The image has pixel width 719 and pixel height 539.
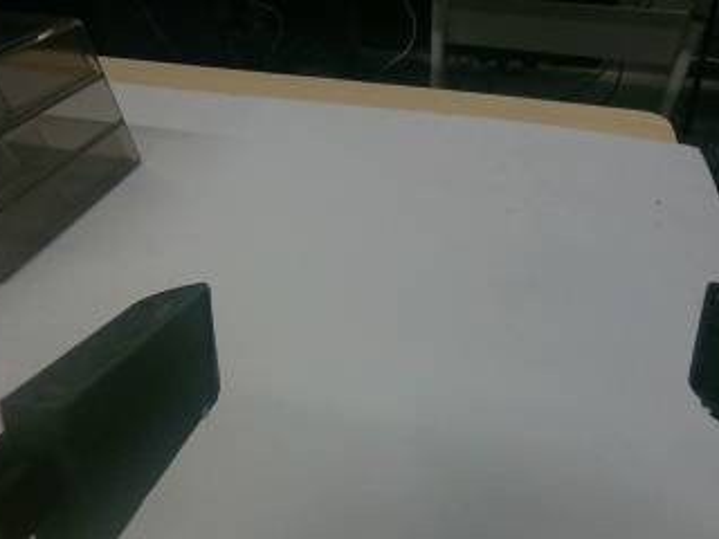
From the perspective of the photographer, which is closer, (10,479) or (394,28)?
(10,479)

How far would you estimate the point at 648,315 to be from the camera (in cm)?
24.1

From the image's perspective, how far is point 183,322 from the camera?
0.079 meters

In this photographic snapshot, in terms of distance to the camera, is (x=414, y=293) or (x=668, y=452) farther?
(x=414, y=293)

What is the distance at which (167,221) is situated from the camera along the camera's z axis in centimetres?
32.5

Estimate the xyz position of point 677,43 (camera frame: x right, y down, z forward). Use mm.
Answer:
(861, -614, 1239)

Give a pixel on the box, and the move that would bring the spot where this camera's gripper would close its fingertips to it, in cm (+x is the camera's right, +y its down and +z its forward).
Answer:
(7, 144), offset (-21.1, -7.5, 17.4)

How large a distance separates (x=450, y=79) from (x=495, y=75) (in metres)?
0.182

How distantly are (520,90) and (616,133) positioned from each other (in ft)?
4.857

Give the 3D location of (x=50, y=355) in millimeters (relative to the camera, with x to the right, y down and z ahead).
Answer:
(-150, 42, 252)

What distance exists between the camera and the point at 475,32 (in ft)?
4.371

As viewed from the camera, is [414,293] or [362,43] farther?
[362,43]

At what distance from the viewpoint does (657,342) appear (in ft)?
0.749

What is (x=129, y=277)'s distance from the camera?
28.9cm

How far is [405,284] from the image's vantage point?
27.0 centimetres

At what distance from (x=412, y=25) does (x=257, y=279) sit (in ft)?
5.817

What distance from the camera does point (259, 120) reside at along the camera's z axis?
41.7 cm

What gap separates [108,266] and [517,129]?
305 mm
